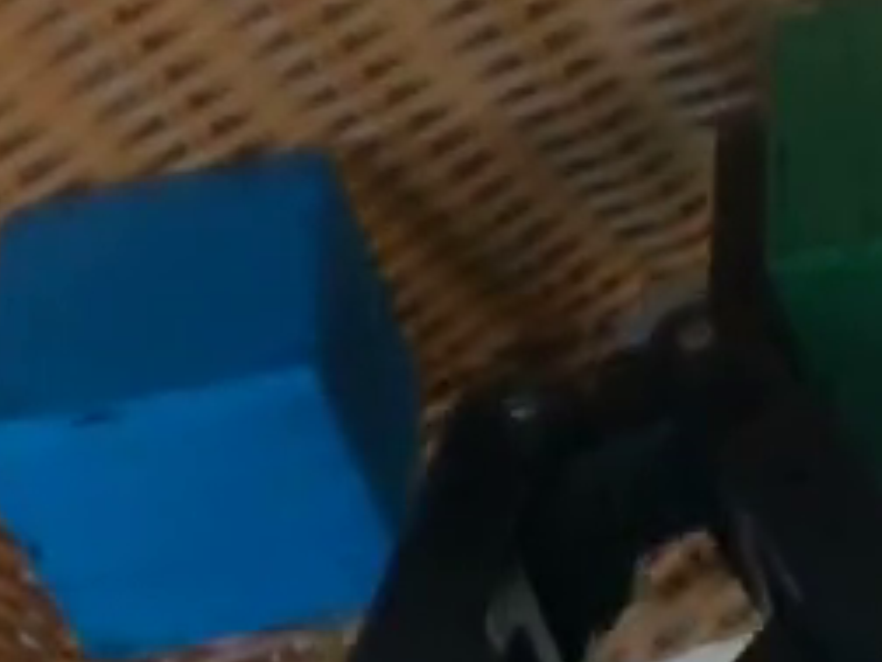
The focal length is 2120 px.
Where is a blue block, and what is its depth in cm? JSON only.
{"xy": [190, 415], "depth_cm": 28.3}
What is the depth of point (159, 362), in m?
0.286
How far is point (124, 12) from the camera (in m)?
0.303
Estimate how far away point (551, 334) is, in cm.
34.7
